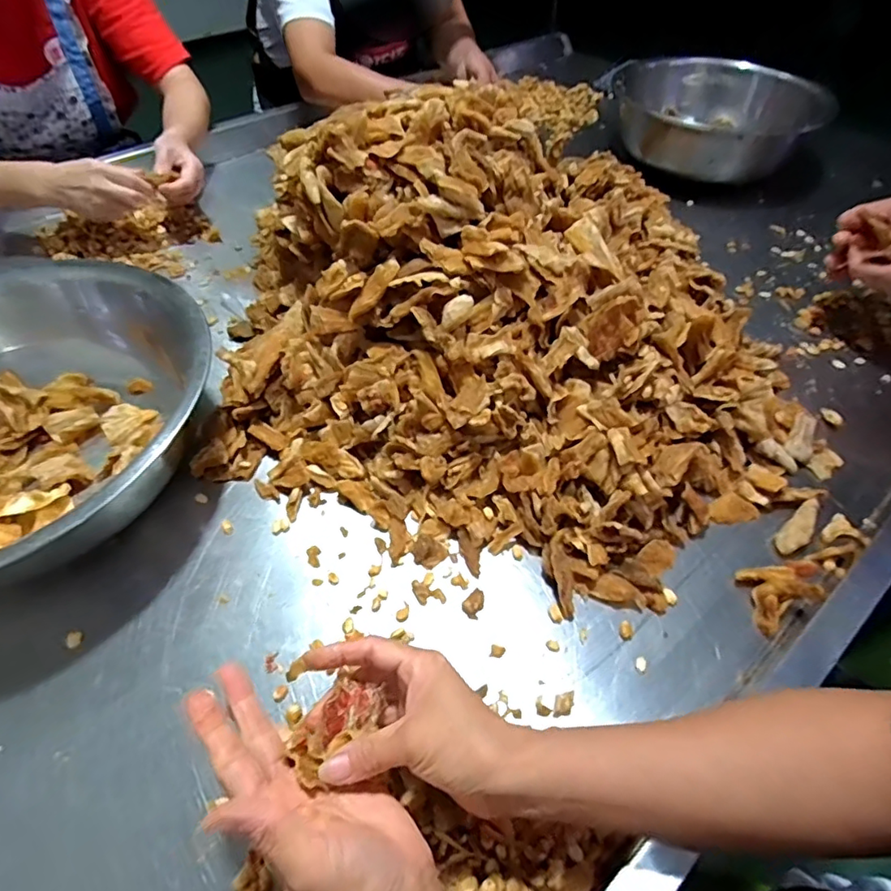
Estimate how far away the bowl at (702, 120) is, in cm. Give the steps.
Edge pixels: (594, 81), (836, 114)
Physical span ≈ 37.4 cm
Span in pixels = √((836 − 594)² + (114 − 81)²) = 244 px
Focal length ≈ 540 px
Depth = focal length × physical span / span in pixels = 540 × 37.4 / 244 = 82.8 cm
